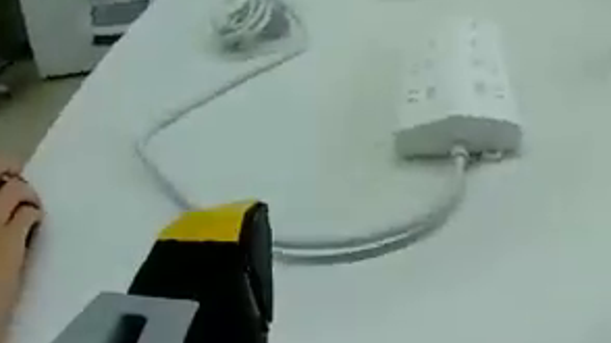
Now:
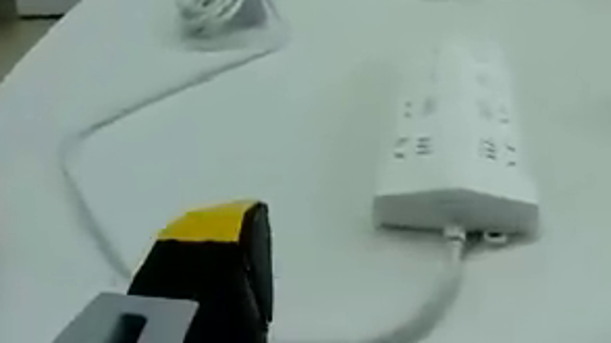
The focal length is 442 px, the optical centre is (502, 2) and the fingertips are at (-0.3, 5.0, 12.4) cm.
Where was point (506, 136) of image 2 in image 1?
[494, 78]
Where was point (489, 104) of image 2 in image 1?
[480, 58]
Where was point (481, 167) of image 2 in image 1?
[475, 100]
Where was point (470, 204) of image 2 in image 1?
[469, 129]
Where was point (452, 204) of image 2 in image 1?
[454, 131]
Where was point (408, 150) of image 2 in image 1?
[417, 97]
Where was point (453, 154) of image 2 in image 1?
[452, 94]
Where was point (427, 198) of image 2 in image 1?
[433, 128]
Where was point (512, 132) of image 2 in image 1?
[500, 75]
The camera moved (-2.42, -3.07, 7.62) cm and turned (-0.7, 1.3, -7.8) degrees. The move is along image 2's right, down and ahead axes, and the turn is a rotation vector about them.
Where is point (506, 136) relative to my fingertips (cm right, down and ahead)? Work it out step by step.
Match in image 1: (494, 78)
Lens distortion: small
With the camera's turn undone = (494, 78) rotated by (0.7, -1.3, 7.8) degrees = (474, 70)
Shift in y = 70 − 136 = -66 px
Pixels from centre = 70 − 2 = 68 px
Depth = (focal length × move down − pixels from centre × move ahead) / shift = (442 × (-3.07) − 68 × 7.62) / (-66) = (-1356.94 − 518.16) / (-66) = -1875.1 / (-66) = 28.4 cm
Right of the camera ≈ 0.2 cm
Down from the camera ≈ 8.9 cm
From the fingertips = (right, down, depth) − fingertips = (0.2, 8.9, 28.4) − (-0.3, 5.0, 12.4) = (0.5, 3.9, 16.0) cm
Between the fingers? no
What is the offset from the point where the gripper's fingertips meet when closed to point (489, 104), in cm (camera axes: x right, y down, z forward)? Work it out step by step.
Match in image 1: (480, 58)
Lens distortion: small
With the camera's turn undone = (480, 58) rotated by (0.7, -1.3, 7.8) degrees = (463, 48)
Shift in y = 48 − 104 = -56 px
Pixels from centre = 48 − 2 = 46 px
Depth = (focal length × move down − pixels from centre × move ahead) / shift = (442 × (-3.07) − 46 × 7.62) / (-56) = (-1356.94 − 350.52) / (-56) = -1707.46 / (-56) = 30.5 cm
Right of the camera ≈ -0.9 cm
Down from the camera ≈ 7.2 cm
From the fingertips = (right, down, depth) − fingertips = (-0.9, 7.2, 30.5) − (-0.3, 5.0, 12.4) = (-0.6, 2.2, 18.1) cm
Between the fingers? no
